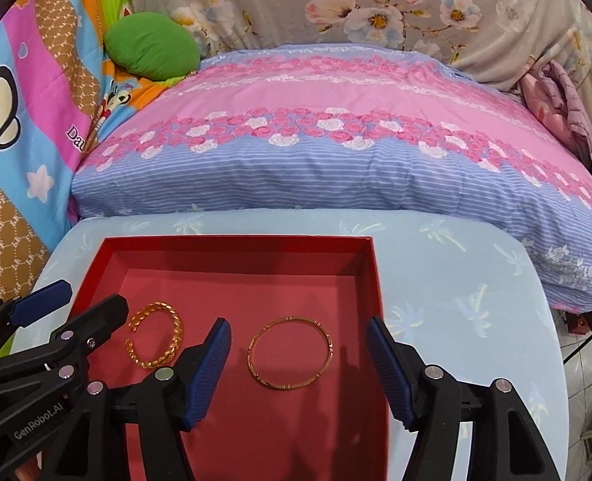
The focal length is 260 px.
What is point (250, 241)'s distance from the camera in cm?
18.6

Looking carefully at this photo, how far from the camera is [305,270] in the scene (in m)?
0.21

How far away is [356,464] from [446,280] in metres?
0.17

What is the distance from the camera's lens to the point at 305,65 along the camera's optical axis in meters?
0.59

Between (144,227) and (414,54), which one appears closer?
(144,227)

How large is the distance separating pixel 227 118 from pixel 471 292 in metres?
0.40

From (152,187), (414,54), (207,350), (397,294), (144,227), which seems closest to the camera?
(207,350)

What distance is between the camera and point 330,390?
0.497 ft

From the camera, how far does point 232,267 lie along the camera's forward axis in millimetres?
210

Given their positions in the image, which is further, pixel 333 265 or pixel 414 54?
pixel 414 54

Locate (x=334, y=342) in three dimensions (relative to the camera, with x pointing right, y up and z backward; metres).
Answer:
(0.028, -0.073, -0.174)

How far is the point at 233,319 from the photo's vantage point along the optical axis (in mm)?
191

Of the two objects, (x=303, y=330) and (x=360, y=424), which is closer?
(x=360, y=424)

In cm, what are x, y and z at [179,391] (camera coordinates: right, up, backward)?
(-3.6, -4.5, -6.3)

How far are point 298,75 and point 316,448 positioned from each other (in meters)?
0.66

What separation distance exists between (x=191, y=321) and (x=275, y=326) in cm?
7.1

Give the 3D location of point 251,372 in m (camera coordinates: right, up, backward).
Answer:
(-0.032, -0.093, -0.163)

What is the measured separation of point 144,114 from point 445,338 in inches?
25.44

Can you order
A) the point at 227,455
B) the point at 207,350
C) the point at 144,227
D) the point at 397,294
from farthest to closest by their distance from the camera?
1. the point at 144,227
2. the point at 397,294
3. the point at 227,455
4. the point at 207,350

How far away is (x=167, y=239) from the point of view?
0.626 feet

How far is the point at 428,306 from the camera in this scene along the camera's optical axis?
7.29 inches

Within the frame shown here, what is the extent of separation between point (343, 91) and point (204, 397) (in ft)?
1.68

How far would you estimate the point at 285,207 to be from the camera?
0.31m
